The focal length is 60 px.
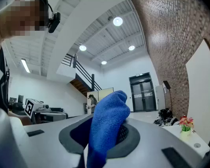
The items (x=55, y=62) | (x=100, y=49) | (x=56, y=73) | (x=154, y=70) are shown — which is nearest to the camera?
(x=55, y=62)

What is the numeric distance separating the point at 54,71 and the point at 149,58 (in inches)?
273.77

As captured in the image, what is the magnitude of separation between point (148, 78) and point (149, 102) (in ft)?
6.36

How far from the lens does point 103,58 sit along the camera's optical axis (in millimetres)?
6572

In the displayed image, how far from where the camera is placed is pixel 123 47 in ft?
17.00

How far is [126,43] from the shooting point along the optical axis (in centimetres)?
466.8

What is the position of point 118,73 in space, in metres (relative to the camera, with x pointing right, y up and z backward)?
(1.426, 1.053, -6.115)

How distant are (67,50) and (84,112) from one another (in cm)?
454.2

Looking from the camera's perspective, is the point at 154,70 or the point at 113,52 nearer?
the point at 154,70

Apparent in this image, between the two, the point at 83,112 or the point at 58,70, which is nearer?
the point at 58,70

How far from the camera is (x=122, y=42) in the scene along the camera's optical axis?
14.574 feet

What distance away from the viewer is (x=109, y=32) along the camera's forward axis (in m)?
3.70

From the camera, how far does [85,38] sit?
158.24 inches

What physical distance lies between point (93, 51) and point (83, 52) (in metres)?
0.97

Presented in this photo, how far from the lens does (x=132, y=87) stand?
17.197 feet

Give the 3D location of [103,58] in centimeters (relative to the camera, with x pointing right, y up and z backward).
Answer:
(-9.1, 297.0, -650.9)

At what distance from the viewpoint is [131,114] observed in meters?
4.01
